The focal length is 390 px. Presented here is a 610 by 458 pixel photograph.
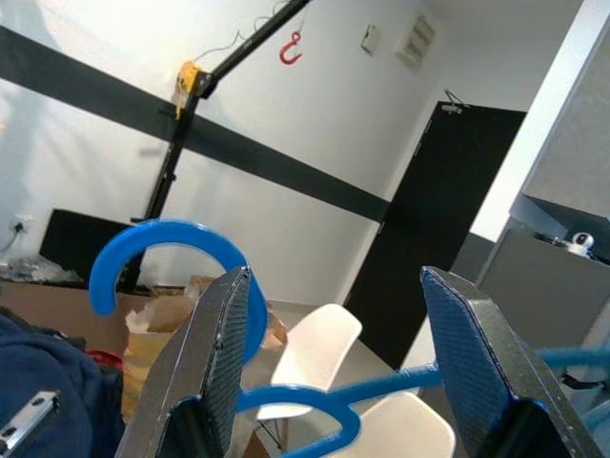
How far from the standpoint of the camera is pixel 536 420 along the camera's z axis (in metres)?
0.065

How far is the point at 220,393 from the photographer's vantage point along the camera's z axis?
0.242 ft

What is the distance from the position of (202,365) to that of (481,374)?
5.3 cm

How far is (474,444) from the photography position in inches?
3.03

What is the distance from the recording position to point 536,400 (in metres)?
0.065

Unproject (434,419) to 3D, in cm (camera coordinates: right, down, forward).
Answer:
(32.5, 49.0, 95.4)

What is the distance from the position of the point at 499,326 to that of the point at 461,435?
25mm

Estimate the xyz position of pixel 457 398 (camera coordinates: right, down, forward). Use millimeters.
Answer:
(34, 39, 84)

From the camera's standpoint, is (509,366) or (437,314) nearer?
(509,366)

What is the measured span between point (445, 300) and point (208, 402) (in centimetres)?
5.9

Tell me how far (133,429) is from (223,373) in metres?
0.019

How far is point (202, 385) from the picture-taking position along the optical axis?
0.067 m

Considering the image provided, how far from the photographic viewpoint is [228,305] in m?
0.085

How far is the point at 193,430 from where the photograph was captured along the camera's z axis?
6.6 centimetres

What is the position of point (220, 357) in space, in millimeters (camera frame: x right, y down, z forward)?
(-16, 27, 76)

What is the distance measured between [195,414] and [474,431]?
5.4 centimetres

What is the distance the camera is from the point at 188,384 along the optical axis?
68 mm

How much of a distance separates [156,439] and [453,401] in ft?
0.206

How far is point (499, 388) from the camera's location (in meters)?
0.068
